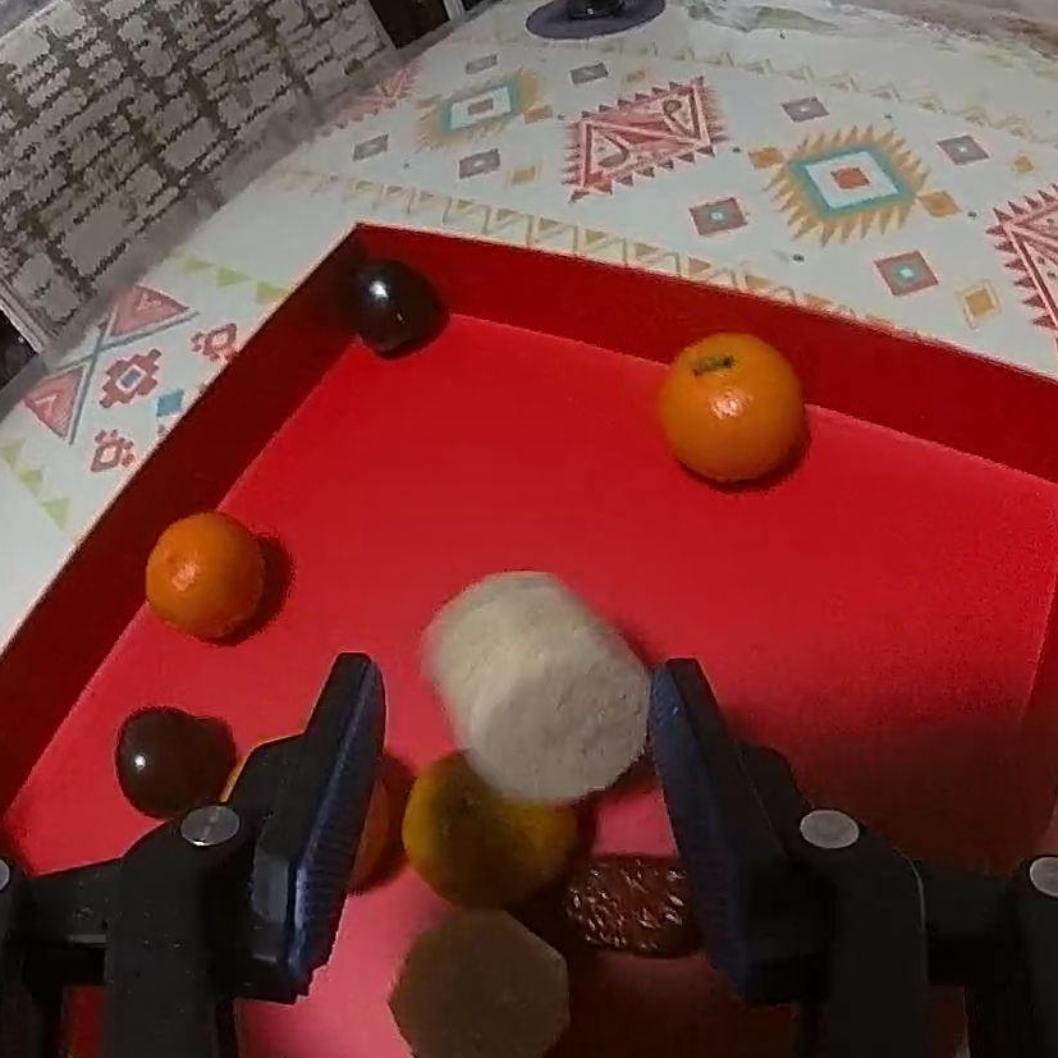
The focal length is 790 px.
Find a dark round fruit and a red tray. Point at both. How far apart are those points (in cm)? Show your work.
Dark round fruit: pixel (398, 314), depth ≈ 24.0 cm
Red tray: pixel (889, 614), depth ≈ 16.2 cm
Offset across the image ≈ 14.6 cm
Depth offset = 24.0 - 16.2 = 7.8 cm
Straight-line distance = √(offset across the image² + depth offset²) = √(14.6² + 7.8²) = 16.6 cm
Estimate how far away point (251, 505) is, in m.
0.229
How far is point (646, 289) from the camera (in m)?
0.202
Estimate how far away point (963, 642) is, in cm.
15.3
